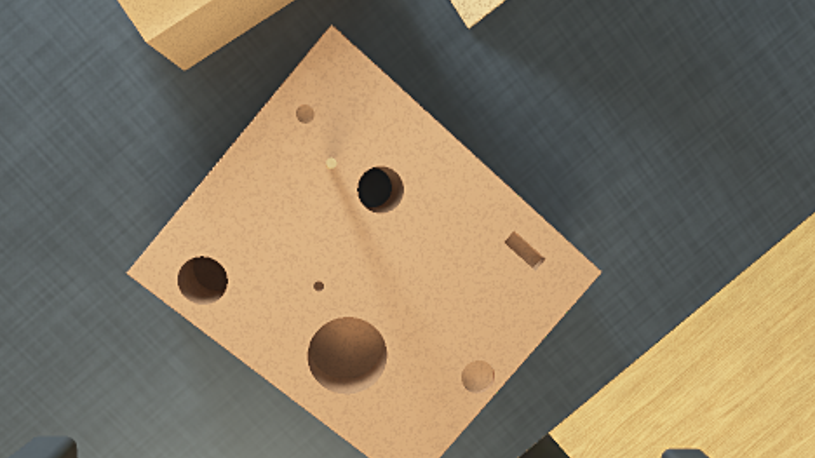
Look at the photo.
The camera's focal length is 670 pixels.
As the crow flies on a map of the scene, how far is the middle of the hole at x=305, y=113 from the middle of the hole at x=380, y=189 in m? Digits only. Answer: 0.055
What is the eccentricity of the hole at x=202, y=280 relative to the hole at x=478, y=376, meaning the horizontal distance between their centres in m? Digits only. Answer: 0.161
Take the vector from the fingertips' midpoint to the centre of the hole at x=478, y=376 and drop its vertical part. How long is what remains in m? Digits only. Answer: 0.097
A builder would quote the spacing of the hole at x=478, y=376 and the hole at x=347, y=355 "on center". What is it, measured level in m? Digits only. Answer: 0.075
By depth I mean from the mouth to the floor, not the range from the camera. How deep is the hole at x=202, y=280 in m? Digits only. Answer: 0.044
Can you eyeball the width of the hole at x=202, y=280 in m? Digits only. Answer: 0.026
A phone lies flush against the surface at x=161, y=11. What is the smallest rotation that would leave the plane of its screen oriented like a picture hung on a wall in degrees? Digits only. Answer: 90
